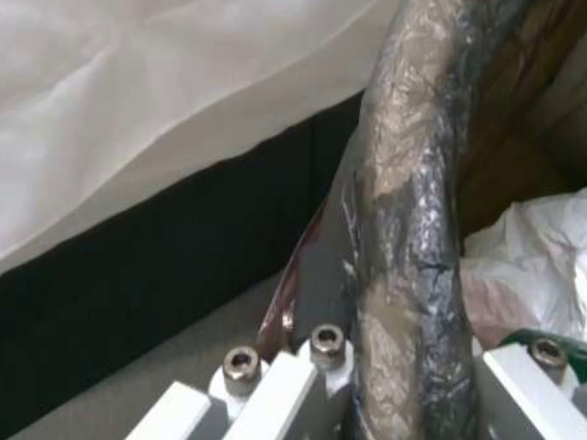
distance from camera to point (11,133) (centimeters):
15.3
point (207,58) / point (85,125) distance (centimeters):
5.4
point (32,406) behind point (268,19) (depth) (centimeters):
14.6
point (85,125) distance to camera (centimeters):
16.8
farther one between point (207,58) and point (515,379):
point (207,58)
estimated depth of point (229,75) (centimeters):
19.7
dist point (268,19) to point (229,75) (centimeters):
2.6
point (11,133) to point (32,406) dist (centimeters):
25.1
